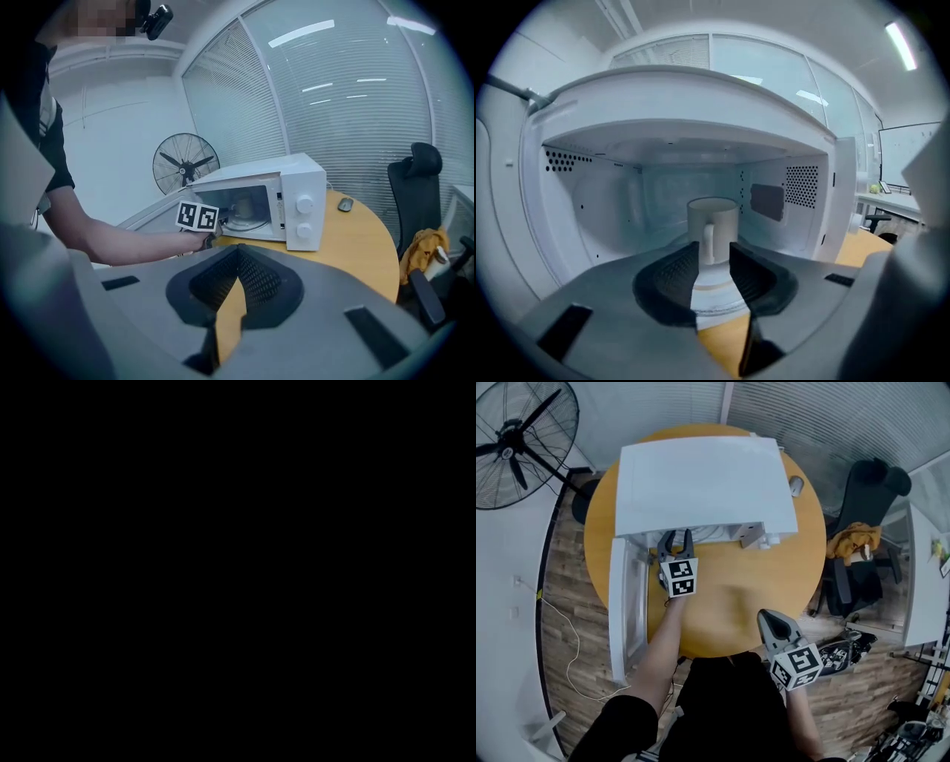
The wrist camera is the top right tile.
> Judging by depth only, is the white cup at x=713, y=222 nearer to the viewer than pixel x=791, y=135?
Nope
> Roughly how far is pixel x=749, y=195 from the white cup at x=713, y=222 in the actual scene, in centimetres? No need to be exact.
20 cm
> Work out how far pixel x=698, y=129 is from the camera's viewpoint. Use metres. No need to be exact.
0.06 m
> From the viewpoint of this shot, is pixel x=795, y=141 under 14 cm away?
Yep
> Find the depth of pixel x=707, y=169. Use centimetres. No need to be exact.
33 cm
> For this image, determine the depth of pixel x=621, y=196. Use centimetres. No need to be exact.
16 cm
